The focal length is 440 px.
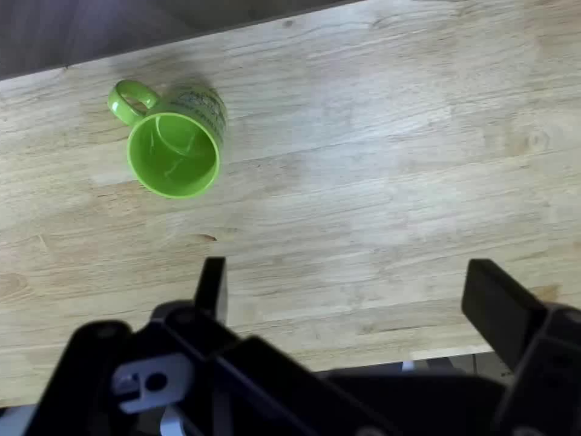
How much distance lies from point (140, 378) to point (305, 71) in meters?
0.40

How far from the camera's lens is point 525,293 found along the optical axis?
13.3cm

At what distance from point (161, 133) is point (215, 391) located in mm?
413

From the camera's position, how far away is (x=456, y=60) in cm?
45.7

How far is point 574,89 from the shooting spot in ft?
1.56

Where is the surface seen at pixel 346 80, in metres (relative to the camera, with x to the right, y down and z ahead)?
(0.057, -0.142, 0.464)

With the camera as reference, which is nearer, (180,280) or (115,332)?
(115,332)

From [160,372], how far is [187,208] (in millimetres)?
441

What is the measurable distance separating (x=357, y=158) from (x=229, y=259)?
21.1cm

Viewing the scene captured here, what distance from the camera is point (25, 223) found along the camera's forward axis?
546 millimetres

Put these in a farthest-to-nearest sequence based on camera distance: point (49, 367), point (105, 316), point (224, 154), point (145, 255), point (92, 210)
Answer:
1. point (49, 367)
2. point (105, 316)
3. point (145, 255)
4. point (92, 210)
5. point (224, 154)

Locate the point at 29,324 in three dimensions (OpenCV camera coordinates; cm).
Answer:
(-38.8, 15.8, 63.7)

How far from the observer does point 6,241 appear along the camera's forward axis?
560mm

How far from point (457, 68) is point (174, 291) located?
1.449ft

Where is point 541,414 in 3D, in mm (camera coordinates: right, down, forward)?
(42, 33, 77)

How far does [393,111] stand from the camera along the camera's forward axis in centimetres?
48.3

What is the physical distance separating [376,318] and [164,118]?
1.312ft

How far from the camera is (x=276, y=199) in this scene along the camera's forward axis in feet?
1.76

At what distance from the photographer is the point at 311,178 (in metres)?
0.52

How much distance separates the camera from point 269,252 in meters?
0.58

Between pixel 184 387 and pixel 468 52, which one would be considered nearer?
pixel 184 387

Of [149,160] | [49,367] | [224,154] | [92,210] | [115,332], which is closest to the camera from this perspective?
[115,332]

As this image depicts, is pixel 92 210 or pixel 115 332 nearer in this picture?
pixel 115 332
